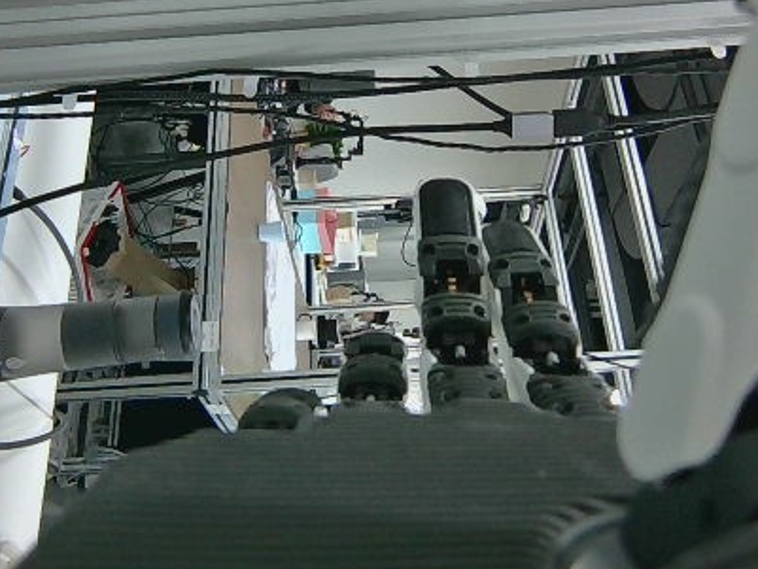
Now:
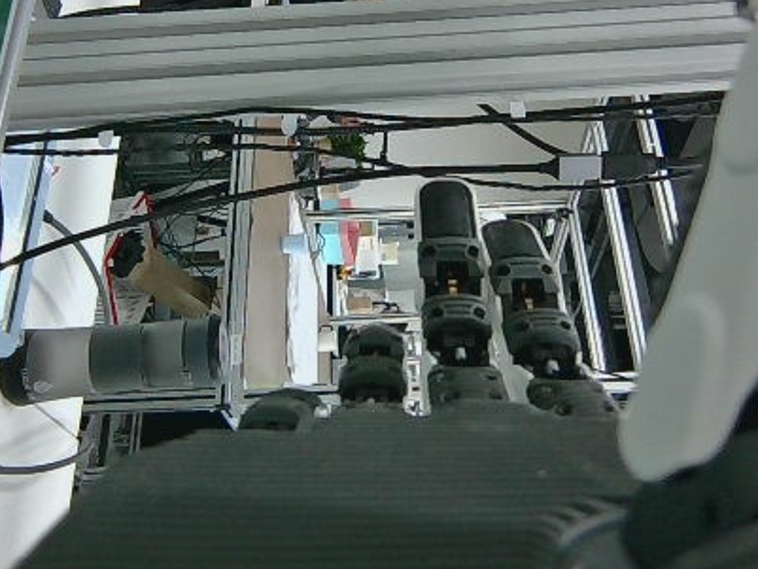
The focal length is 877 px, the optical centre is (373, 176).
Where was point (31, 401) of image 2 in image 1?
[3, 378]
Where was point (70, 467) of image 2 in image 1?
[45, 444]
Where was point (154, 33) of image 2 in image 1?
out of view
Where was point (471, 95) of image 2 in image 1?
[426, 56]
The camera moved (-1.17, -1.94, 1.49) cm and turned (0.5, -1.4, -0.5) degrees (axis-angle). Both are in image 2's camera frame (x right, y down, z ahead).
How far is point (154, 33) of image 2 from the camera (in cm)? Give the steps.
In image 1: out of view, so can't triangulate
Depth by eye ≈ 49.7 cm
